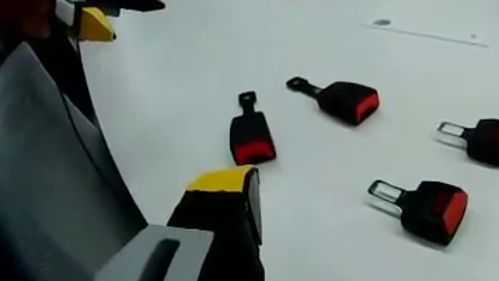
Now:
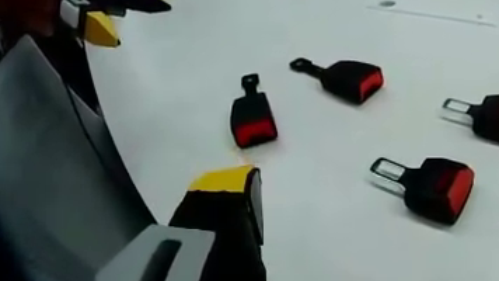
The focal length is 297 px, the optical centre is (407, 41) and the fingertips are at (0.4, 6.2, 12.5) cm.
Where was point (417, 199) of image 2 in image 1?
[414, 221]
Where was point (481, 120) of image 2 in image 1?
[475, 143]
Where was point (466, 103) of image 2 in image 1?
[460, 126]
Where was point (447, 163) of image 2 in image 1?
[443, 186]
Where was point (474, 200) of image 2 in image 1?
[468, 221]
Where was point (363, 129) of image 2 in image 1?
[360, 151]
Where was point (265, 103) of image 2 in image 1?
[263, 122]
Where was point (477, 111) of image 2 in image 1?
[471, 135]
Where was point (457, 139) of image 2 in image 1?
[452, 162]
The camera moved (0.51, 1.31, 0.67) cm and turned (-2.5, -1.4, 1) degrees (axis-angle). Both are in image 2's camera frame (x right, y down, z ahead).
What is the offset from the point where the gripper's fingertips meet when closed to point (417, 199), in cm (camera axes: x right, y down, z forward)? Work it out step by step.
Match in image 1: (414, 221)
Lens distortion: too large to triangulate
Depth by eye ≈ 20.9 cm
Right of the camera ≈ 0.8 cm
Down from the camera ≈ 12.4 cm
From the fingertips = (right, down, depth) − fingertips = (0.8, 12.4, 20.9) − (0.4, 6.2, 12.5) = (0.4, 6.2, 8.4) cm
Between the fingers? no
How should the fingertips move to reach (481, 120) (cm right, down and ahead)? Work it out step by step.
Match in image 1: (475, 143)
Lens distortion: small
Without the rotation = (475, 143) rotated by (2.5, 1.4, -1) degrees = (483, 128)
Parallax in y = 128 − 120 = 8 px, too small to triangulate
Depth by eye ≈ 29.4 cm
Right of the camera ≈ 7.6 cm
Down from the camera ≈ 8.2 cm
From the fingertips = (right, down, depth) − fingertips = (7.6, 8.2, 29.4) − (0.4, 6.2, 12.5) = (7.2, 2.0, 16.9) cm
Between the fingers? no
